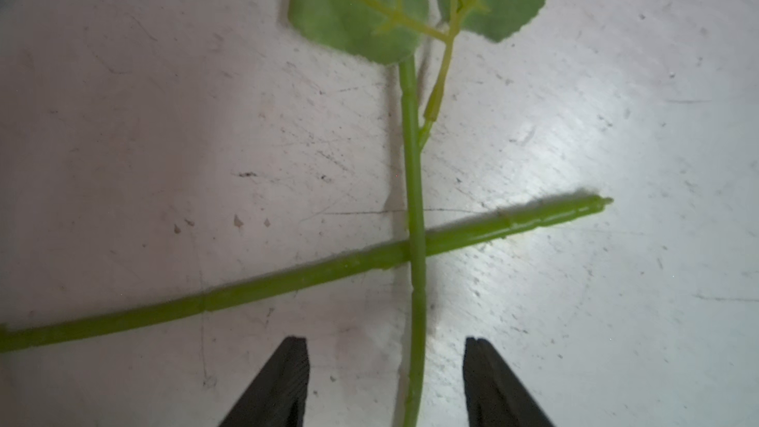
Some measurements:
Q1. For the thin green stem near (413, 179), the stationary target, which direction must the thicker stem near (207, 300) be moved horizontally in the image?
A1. right

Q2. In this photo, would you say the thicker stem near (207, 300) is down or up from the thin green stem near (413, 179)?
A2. down

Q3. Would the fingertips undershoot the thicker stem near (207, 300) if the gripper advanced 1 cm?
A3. yes

